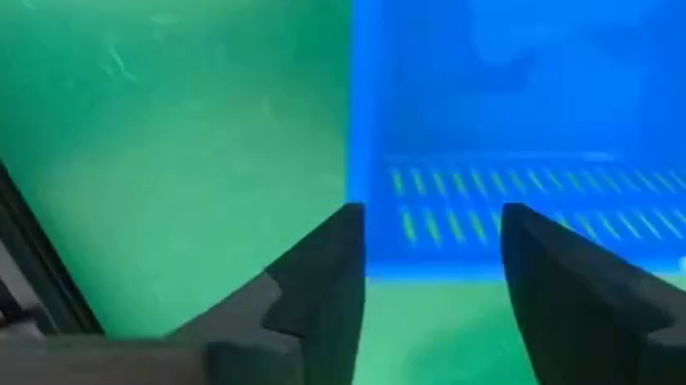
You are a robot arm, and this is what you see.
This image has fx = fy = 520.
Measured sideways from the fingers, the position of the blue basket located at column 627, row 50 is eight centimetres to the right.
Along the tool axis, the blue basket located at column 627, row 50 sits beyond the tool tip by nine centimetres.
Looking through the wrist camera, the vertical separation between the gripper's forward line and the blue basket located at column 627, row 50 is two centimetres up.
